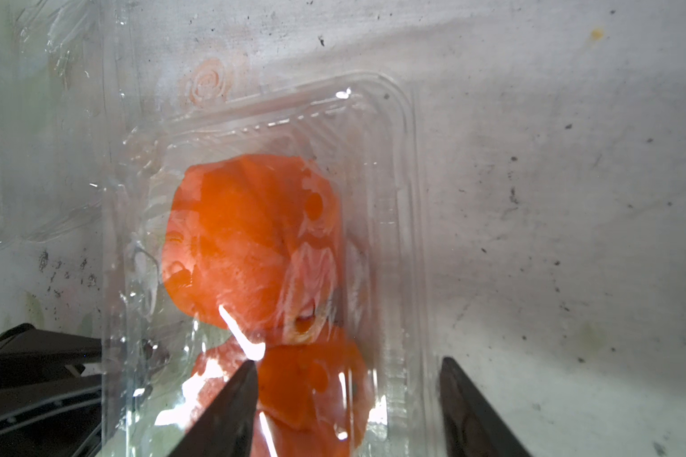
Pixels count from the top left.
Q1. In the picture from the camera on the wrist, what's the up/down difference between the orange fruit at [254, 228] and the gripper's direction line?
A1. 1.1 inches up

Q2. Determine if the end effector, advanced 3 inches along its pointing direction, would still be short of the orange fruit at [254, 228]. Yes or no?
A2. no

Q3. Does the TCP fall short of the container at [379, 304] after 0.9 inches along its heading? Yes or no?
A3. yes

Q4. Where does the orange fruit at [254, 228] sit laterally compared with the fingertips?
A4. 1.4 inches left

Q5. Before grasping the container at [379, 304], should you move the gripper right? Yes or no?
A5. yes

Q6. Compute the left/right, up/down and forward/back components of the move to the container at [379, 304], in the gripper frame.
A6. 0.6 inches right, 1.0 inches down, 2.0 inches forward

